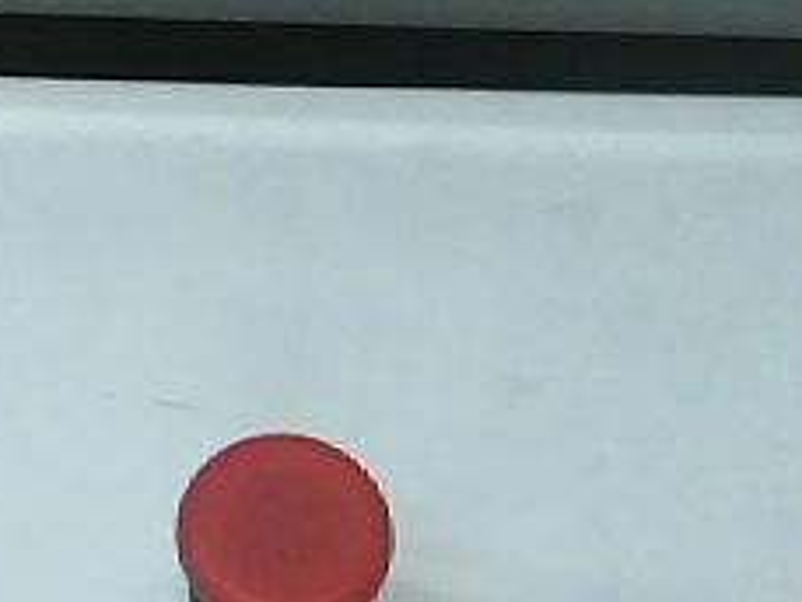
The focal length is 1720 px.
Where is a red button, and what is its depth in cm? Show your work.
Position in the image: (285, 523)
Endpoints: (180, 539), (390, 539)
Span in pixels = 390 - 180 = 210 px
Real span ≈ 3.6 cm
Depth = focal length * real span / span in pixels = 1720 * 3.6 / 210 = 29.5 cm
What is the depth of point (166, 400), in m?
0.390
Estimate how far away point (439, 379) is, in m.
0.398
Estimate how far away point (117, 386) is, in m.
0.391
